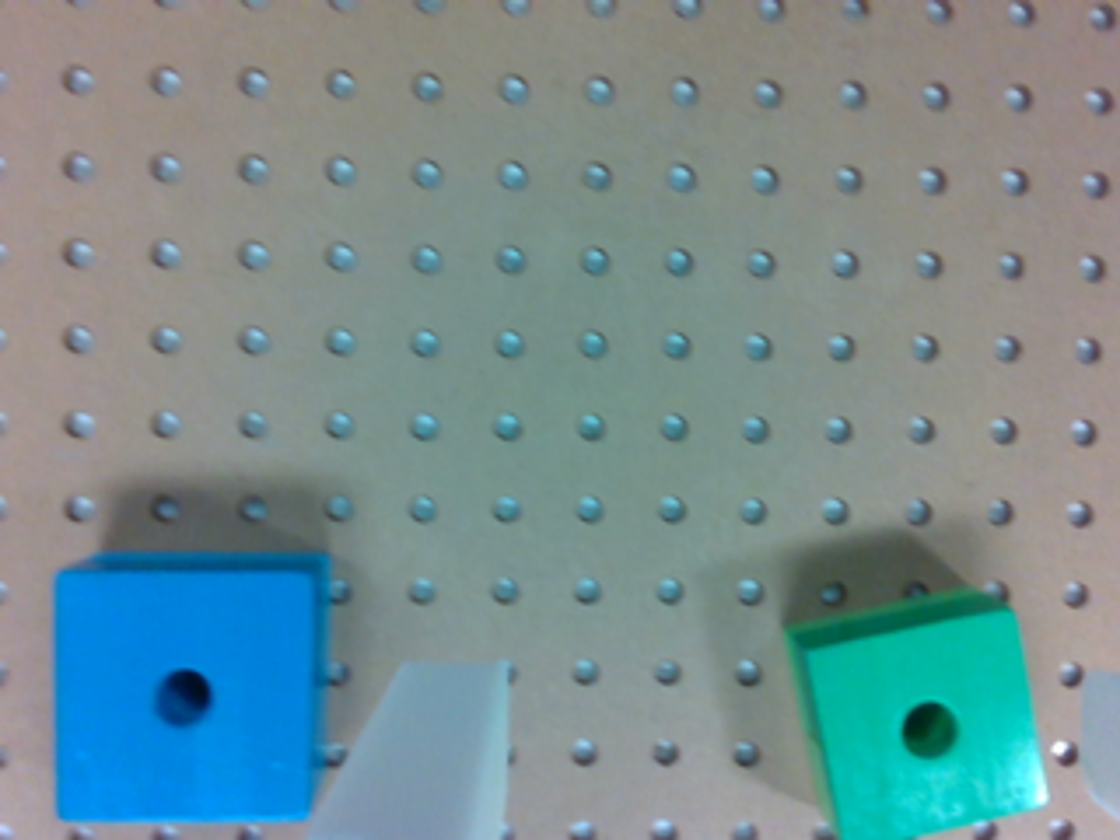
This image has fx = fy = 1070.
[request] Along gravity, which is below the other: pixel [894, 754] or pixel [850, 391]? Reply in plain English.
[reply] It's pixel [850, 391].
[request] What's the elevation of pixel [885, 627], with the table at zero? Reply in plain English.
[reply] It's 2.5 centimeters up.
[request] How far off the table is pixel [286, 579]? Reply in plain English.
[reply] It's 3.0 centimeters up.
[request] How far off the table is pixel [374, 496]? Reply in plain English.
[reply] Its height is 0.0 centimeters.
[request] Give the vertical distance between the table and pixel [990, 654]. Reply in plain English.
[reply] Its height is 3.1 centimeters.
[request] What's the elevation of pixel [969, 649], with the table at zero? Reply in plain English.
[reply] Its height is 3.1 centimeters.
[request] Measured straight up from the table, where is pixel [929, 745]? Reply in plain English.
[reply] Its height is 2.4 centimeters.
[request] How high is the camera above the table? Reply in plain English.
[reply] It's 32.5 centimeters up.
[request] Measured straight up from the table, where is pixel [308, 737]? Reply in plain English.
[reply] Its height is 2.9 centimeters.
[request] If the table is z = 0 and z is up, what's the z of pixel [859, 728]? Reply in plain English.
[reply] Its height is 3.1 centimeters.
